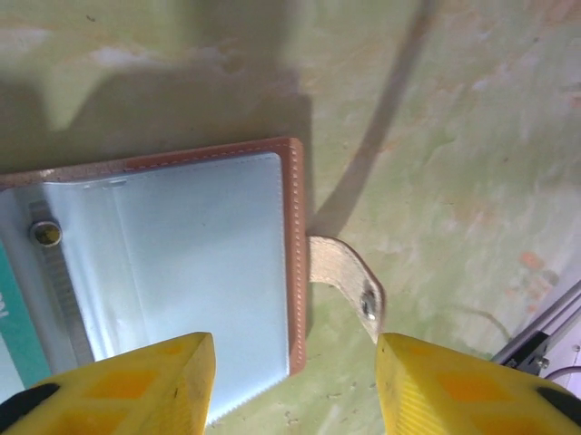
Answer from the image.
**Question:** I'm checking: the green table seen at (472,135) further than 32 cm from the camera?
**Answer:** no

**Question:** Which one is closer to the lens, the spot at (73,384) or the spot at (256,227), in this image? Reply in plain English.
**Answer:** Weighing the spot at (73,384) against the spot at (256,227) for camera distance, the nearer is the spot at (73,384).

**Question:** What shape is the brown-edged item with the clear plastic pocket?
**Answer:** It looks rectangular, with slightly rounded corners.

**Question:** How far off is the spot at (98,318) from whoever took this picture? Reply in plain English.
**Answer:** Looking through the camera, the spot at (98,318) is about 9.5 cm away.

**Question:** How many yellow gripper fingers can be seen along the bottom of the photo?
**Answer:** Two fingers

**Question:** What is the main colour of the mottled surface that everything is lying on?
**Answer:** Green

**Question:** Who's closer to the camera, the spot at (80,178) or the spot at (378,181)? Reply in plain English.
**Answer:** Weighing the spot at (80,178) against the spot at (378,181) for camera distance, the nearer is the spot at (80,178).

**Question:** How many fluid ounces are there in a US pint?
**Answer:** There are 16 US fluid ounces in a US pint.

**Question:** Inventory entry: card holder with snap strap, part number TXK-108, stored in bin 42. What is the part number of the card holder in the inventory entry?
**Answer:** The part number is TXK-108.

